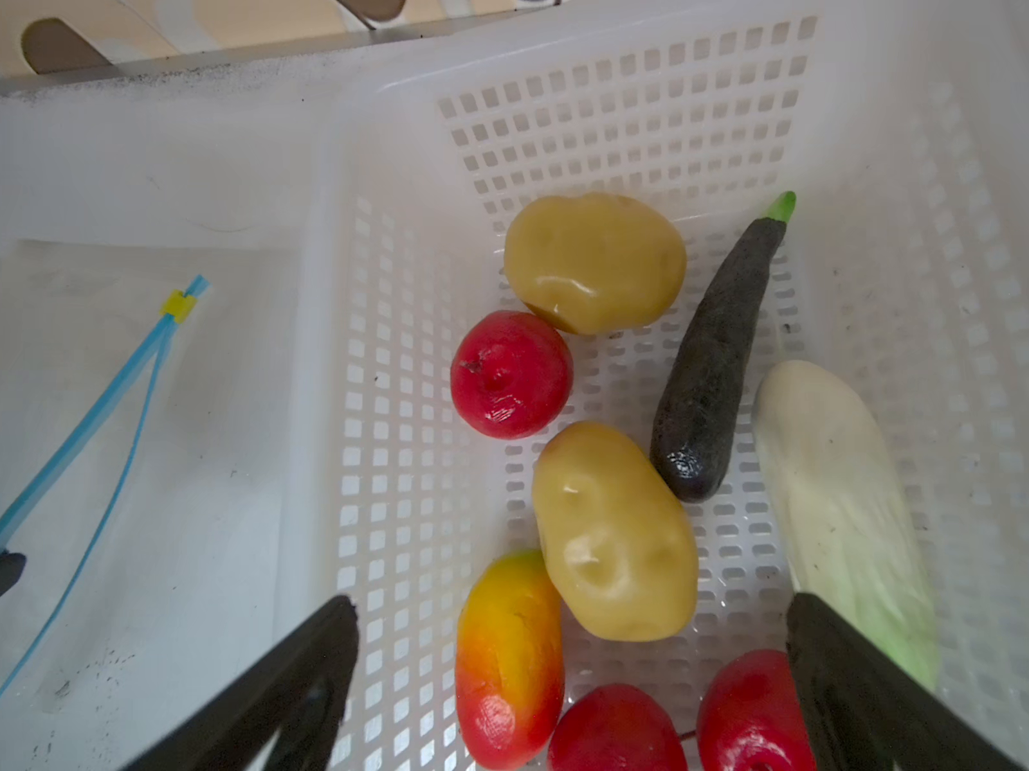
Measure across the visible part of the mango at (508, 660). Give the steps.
Actual span ~ 4.7 cm
Edge pixels: (456, 662), (563, 658)
Span in pixels = sqrt((563 - 456)**2 + (662 - 658)**2) = 107 px
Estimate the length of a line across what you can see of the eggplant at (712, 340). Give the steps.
Actual span ~ 3.1 cm
Edge pixels: (685, 333), (751, 350)
Span in pixels = sqrt((751 - 685)**2 + (350 - 333)**2) = 68 px
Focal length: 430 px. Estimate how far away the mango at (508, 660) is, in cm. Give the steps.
Depth = focal length * actual span / span in pixels = 430 * 4.7 / 107 = 18.9 cm
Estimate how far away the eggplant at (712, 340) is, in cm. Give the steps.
Depth = focal length * actual span / span in pixels = 430 * 3.1 / 68 = 19.6 cm
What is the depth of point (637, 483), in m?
0.185
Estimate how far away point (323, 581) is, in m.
0.149
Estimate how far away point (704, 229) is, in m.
0.253
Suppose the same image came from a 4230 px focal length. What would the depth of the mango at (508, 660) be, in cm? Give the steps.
Depth = focal length * actual span / span in pixels = 4230 * 4.7 / 107 = 185.8 cm
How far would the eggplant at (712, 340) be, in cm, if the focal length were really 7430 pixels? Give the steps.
Depth = focal length * actual span / span in pixels = 7430 * 3.1 / 68 = 338.7 cm
